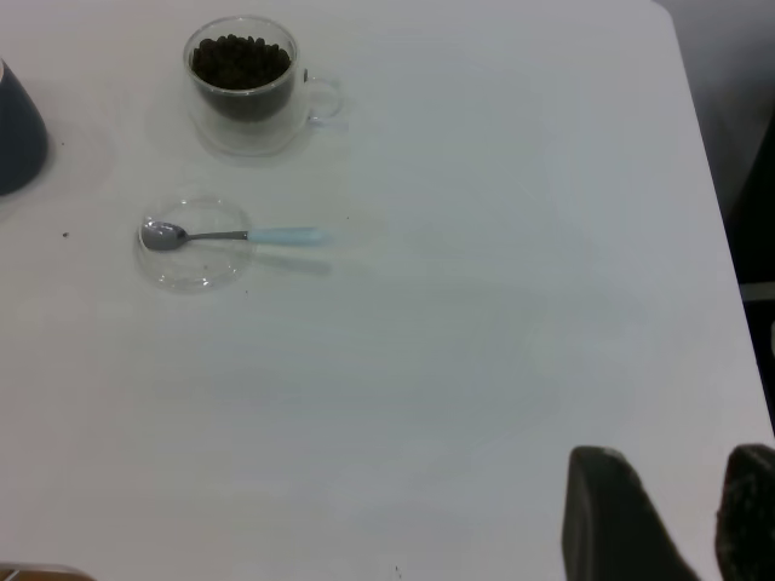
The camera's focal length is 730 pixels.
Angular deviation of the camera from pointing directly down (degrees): 32
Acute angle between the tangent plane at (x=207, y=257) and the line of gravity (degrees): 90
